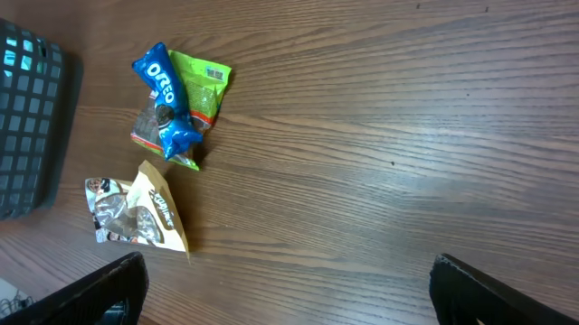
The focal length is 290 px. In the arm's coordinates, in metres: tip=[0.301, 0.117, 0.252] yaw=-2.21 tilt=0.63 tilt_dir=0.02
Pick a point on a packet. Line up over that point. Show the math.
Packet: at (131, 207)
Spot straight below the gripper: (382, 203)
Gap right in the picture ≈ -0.342 m
Gap up in the picture ≈ -0.015 m
Picture right, in the arm's axes = (cos(yaw), sin(yaw)) = (cos(-2.21), sin(-2.21)) = (-0.597, -0.803)
Picture up, in the arm's axes = (-sin(yaw), cos(yaw)) = (0.803, -0.597)
Move = gap right × picture right + gap up × picture up = -0.342 × (-0.597, -0.803) + (-0.015) × (0.803, -0.597) = (0.192, 0.284) m
Target = tip + move = (0.301, 0.117) + (0.192, 0.284) = (0.493, 0.401) m
Distance to move = √(0.192² + 0.284²) = 0.343 m
Lined up before the move (within 0.02 m)? 0.343 ≥ 0.02, so no
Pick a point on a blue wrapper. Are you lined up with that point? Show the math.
Blue wrapper: at (154, 68)
Spot straight below the gripper: (382, 203)
Gap right in the picture ≈ -0.296 m
Gap up in the picture ≈ 0.181 m
Picture right, in the arm's axes = (cos(yaw), sin(yaw)) = (cos(-2.21), sin(-2.21)) = (-0.597, -0.803)
Picture up, in the arm's axes = (-sin(yaw), cos(yaw)) = (0.803, -0.597)
Move = gap right × picture right + gap up × picture up = -0.296 × (-0.597, -0.803) + 0.181 × (0.803, -0.597) = (0.322, 0.130) m
Target = tip + move = (0.301, 0.117) + (0.322, 0.130) = (0.623, 0.247) m
Distance to move = √(0.322² + 0.130²) = 0.347 m
Lined up (within 0.02 m)? 0.347 ≥ 0.02, so no
